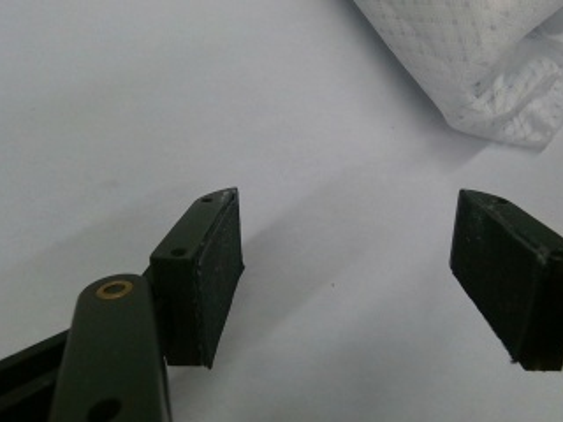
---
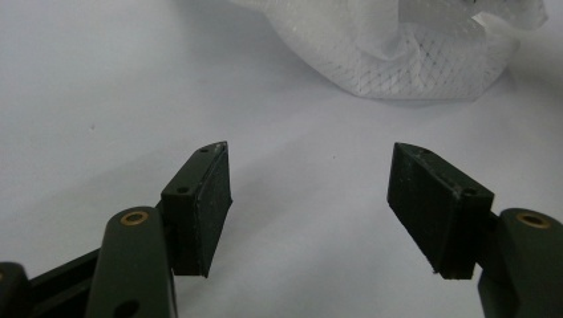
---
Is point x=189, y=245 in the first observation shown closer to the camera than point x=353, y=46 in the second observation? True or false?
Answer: true
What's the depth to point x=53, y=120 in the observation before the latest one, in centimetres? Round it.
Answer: 14
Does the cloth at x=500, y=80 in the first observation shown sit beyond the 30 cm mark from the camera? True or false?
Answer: false
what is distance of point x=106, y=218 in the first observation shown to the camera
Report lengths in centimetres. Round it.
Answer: 13
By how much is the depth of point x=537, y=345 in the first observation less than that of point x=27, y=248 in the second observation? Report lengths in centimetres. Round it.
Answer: 4
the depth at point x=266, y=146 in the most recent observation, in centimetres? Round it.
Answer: 15
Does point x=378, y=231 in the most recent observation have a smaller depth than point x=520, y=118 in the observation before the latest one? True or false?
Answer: true
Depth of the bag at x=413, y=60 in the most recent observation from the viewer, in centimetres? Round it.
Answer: 19
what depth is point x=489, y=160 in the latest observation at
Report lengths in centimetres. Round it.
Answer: 19
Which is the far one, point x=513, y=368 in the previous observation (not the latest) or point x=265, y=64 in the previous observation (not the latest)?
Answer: point x=265, y=64 in the previous observation (not the latest)
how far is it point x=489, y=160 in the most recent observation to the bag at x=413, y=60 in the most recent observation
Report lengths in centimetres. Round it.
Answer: 8
